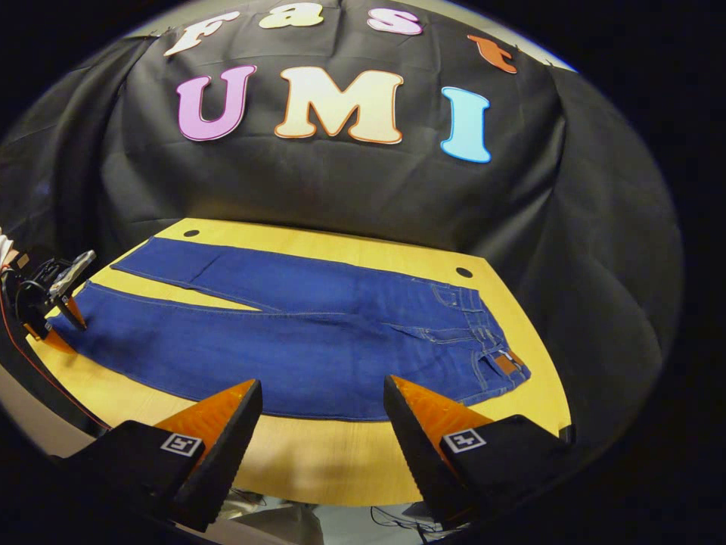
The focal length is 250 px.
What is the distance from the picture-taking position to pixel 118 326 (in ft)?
0.835

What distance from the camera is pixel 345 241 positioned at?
719 millimetres

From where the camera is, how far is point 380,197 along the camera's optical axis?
678 mm

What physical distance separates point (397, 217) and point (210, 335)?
606mm

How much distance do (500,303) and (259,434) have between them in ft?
2.012

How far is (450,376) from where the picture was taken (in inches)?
12.90

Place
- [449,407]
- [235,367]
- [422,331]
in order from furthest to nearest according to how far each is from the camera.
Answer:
[422,331], [235,367], [449,407]

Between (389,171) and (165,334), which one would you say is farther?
(389,171)

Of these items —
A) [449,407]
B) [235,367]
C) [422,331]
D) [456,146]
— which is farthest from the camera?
[456,146]

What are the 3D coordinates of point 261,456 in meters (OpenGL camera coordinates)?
(-0.102, -0.238, -0.178)

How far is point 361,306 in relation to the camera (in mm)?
457

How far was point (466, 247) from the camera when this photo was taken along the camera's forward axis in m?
0.766

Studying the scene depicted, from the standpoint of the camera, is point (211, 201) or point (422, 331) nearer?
point (422, 331)

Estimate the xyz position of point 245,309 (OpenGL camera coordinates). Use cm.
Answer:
(-20.8, -7.5, -39.1)

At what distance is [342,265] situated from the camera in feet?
1.887

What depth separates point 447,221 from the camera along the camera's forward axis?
28.11 inches

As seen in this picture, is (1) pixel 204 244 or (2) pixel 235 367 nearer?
(2) pixel 235 367

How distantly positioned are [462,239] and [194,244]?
0.816m

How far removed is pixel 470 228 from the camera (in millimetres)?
726

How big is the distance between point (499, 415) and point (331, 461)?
0.841 feet

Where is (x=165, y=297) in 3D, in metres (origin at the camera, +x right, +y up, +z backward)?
(-0.386, -0.056, -0.358)

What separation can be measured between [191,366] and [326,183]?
2.000 ft

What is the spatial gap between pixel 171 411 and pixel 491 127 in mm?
1004
